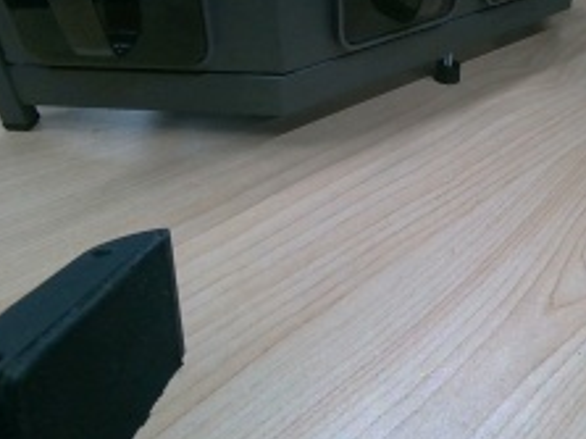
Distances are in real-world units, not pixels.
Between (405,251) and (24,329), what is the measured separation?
0.530 feet

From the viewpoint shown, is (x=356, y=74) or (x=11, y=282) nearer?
(x=11, y=282)

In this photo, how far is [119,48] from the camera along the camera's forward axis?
0.761 feet

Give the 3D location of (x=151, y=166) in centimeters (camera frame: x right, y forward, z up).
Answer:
(-6.0, 26.2, 2.3)

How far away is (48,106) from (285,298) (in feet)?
0.497

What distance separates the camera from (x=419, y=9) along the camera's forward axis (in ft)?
0.839

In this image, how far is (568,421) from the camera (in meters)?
0.153

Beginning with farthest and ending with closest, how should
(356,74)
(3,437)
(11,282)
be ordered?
(356,74), (11,282), (3,437)

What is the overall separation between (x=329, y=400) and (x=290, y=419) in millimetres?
12

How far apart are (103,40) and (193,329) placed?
0.113 meters

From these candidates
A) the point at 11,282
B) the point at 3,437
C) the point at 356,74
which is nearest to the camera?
the point at 3,437

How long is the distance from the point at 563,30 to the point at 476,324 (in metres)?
0.292

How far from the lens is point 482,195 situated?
238 millimetres

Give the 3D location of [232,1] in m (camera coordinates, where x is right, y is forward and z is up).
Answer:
(-0.023, 0.228, 0.085)

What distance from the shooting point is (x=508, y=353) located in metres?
0.174

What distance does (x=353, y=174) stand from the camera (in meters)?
0.253

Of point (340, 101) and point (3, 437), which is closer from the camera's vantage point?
point (3, 437)

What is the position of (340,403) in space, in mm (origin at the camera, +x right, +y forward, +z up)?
(14, 165, -53)

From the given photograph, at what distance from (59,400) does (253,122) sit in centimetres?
23.2

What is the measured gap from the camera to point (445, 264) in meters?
0.207

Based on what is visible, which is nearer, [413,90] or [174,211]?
[174,211]

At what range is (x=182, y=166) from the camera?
0.261 meters

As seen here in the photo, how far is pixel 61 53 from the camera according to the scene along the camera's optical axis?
252 millimetres
